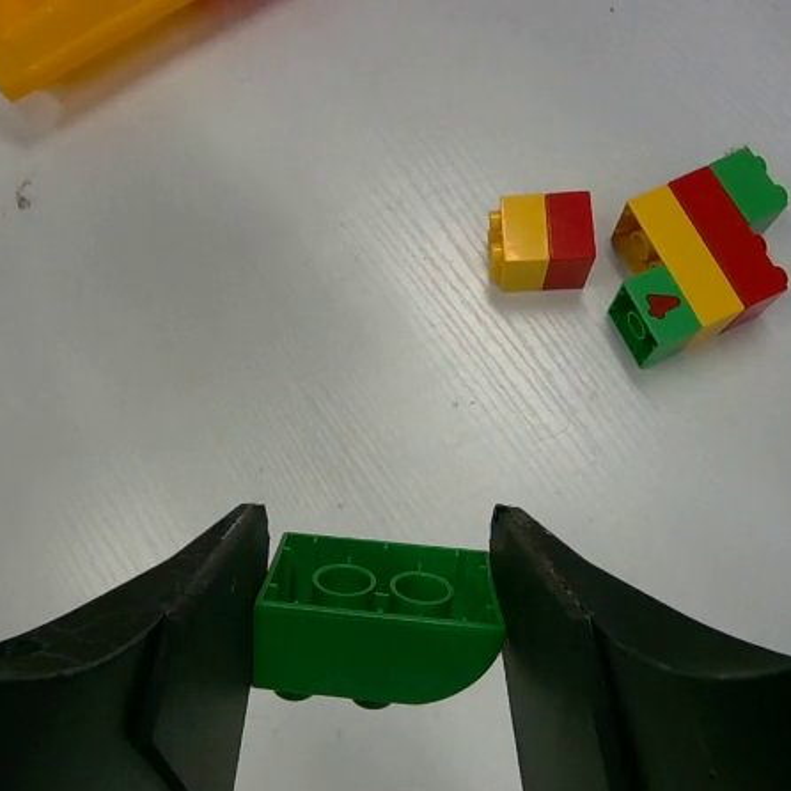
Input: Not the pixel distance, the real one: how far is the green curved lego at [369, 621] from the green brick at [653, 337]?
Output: The distance is about 203 millimetres.
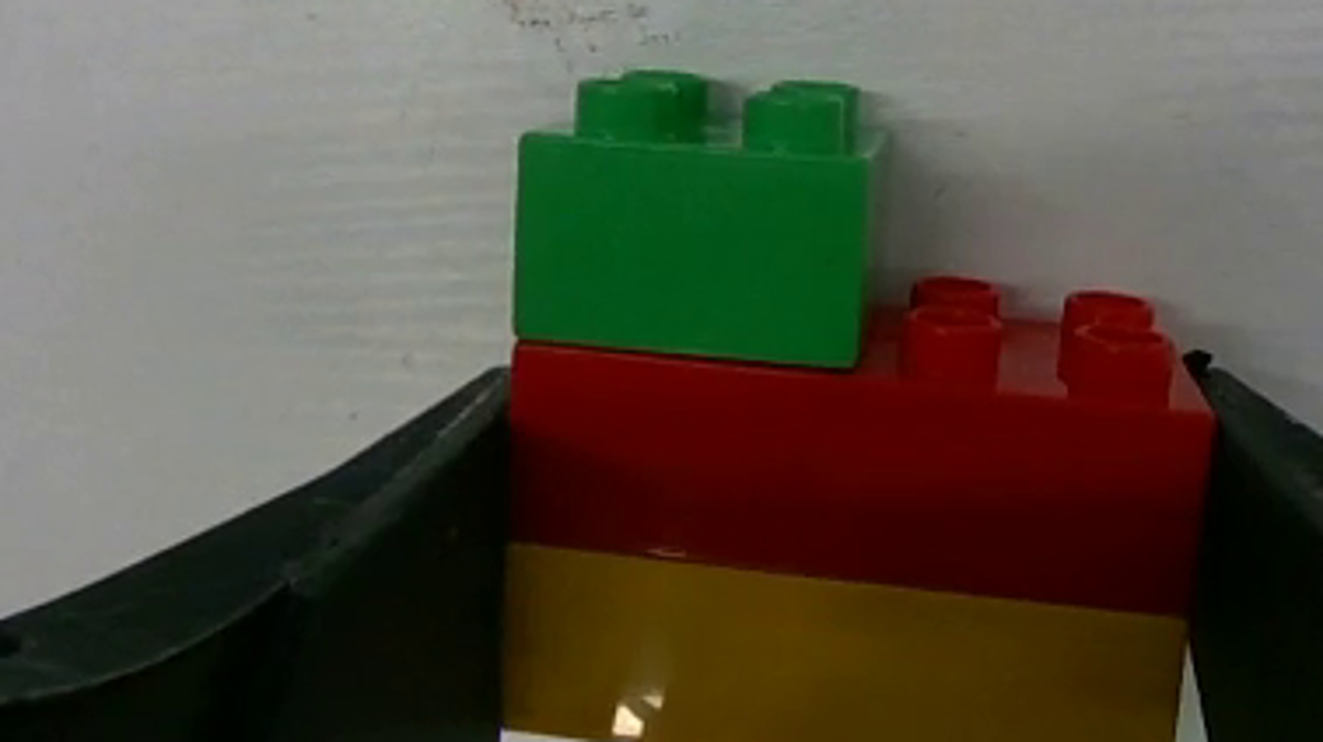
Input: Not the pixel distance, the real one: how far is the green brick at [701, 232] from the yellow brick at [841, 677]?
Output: The distance is about 42 millimetres.
